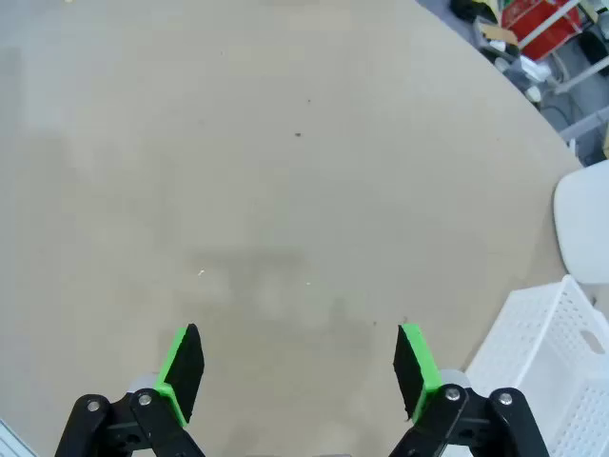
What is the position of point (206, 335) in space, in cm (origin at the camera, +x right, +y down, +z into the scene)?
(-7.1, 7.0, 23.6)

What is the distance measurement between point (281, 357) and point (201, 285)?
79mm

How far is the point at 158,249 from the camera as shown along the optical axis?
9.34 inches

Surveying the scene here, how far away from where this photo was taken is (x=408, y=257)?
0.272 m

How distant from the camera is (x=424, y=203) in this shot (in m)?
0.282

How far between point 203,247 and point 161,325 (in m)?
0.065

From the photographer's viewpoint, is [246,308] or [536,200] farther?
[536,200]

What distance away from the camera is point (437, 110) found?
0.298 metres

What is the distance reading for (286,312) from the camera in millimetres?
249

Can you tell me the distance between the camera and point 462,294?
278 millimetres

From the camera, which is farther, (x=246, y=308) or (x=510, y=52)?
(x=510, y=52)

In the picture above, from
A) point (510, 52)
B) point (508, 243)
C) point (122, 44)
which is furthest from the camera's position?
point (510, 52)

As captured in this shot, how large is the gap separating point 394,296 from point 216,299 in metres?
0.137

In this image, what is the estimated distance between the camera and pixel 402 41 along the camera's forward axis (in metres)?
0.303

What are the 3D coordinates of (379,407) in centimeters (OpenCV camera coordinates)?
(6.0, 13.7, 25.2)

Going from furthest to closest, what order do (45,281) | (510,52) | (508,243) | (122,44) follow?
1. (510,52)
2. (508,243)
3. (122,44)
4. (45,281)

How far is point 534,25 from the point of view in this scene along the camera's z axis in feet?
4.346

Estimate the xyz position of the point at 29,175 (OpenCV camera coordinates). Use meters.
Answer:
(-0.231, -0.052, 0.221)

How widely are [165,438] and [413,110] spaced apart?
12.09 inches

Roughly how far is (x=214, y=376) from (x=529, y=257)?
1.020 ft

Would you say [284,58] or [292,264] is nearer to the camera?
[292,264]

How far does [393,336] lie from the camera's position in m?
0.262

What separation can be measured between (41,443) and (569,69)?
9.331 ft
